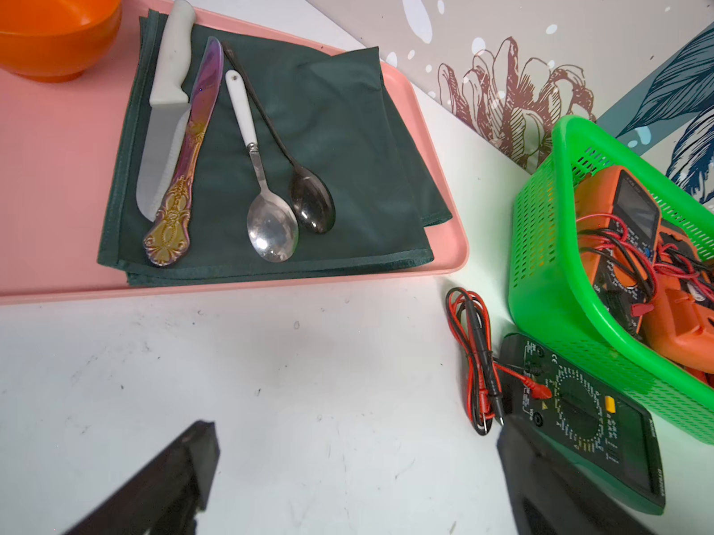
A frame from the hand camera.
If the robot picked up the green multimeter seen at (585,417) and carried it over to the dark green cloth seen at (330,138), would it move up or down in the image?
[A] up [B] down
[A] up
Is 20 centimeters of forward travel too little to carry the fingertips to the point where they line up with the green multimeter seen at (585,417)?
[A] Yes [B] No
[B] No
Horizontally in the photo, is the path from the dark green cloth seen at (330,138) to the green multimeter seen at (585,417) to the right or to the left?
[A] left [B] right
[B] right
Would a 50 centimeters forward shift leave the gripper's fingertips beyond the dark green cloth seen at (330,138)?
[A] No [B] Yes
[B] Yes
